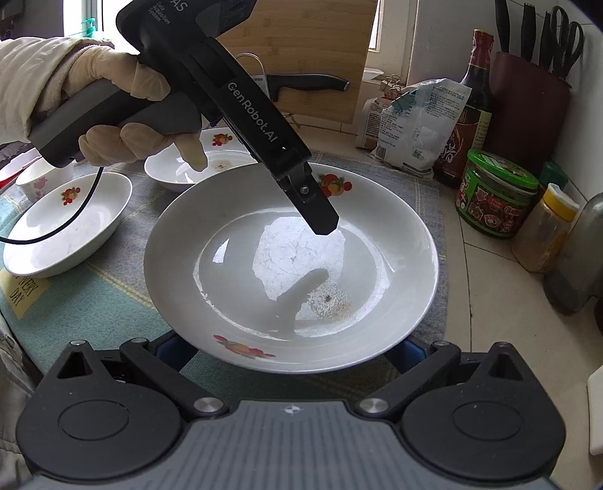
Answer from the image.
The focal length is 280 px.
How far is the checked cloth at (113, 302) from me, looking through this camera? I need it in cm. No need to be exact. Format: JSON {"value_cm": 19}
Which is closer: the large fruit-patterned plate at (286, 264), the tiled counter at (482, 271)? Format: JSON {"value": "large fruit-patterned plate"}
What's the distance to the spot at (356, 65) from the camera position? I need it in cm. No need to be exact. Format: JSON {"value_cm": 34}
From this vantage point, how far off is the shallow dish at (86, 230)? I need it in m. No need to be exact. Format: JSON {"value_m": 0.25}
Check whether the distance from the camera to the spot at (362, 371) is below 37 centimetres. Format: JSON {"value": true}
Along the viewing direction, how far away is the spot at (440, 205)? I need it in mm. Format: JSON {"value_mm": 315}
